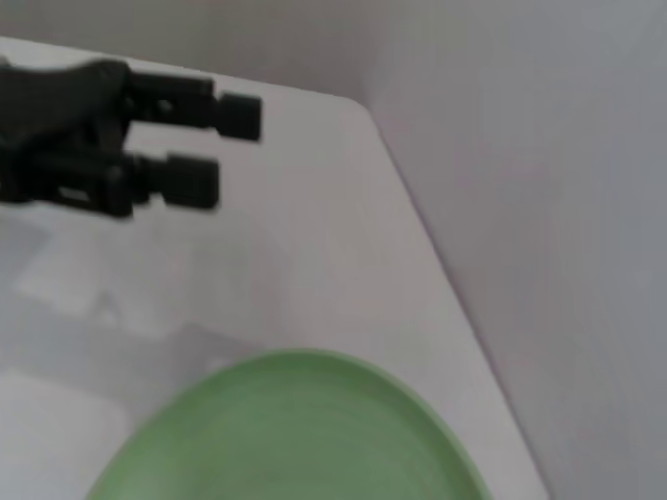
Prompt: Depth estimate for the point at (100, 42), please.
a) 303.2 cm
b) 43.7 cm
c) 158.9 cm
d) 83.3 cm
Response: d)

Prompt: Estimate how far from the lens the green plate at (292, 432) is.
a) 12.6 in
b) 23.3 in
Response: a)

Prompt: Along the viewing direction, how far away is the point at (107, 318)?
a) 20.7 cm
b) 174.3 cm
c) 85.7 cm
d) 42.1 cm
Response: d)

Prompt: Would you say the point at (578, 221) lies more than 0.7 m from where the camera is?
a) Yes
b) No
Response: b)

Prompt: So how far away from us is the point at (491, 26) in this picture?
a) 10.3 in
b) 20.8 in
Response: b)

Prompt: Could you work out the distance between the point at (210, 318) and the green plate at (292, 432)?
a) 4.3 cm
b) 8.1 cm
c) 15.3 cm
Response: c)

